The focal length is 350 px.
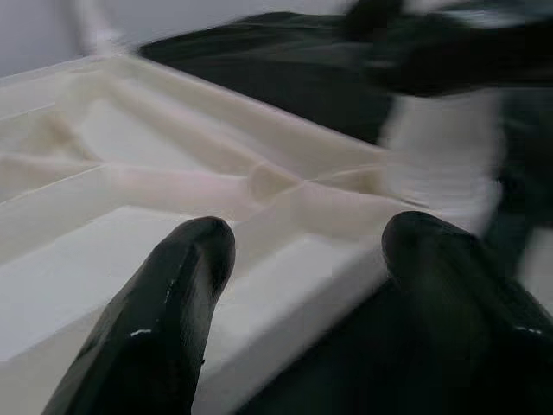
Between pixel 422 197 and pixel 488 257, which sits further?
pixel 422 197

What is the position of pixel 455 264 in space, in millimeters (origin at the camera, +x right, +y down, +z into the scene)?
(34, 11, 68)

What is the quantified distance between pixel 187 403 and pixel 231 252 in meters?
0.040

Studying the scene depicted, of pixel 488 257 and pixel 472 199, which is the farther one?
pixel 472 199

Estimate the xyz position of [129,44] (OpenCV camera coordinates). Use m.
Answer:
(-0.192, -0.206, 0.437)

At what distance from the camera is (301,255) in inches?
6.55

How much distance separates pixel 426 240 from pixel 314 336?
9.2 centimetres

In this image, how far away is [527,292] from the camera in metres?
0.063

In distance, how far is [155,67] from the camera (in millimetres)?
399

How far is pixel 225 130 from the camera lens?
288 mm

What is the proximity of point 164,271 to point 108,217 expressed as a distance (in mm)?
177

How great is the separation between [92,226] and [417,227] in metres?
0.199

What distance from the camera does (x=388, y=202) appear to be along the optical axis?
15.9 centimetres

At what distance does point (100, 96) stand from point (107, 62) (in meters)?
0.068

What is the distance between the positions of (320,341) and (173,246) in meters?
0.102

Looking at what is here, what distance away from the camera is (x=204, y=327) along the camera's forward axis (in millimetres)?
77

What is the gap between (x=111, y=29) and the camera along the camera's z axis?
41.9cm

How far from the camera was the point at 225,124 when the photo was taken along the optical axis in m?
0.295

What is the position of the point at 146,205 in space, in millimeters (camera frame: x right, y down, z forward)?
(-88, -1, 227)

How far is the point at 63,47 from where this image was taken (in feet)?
1.479
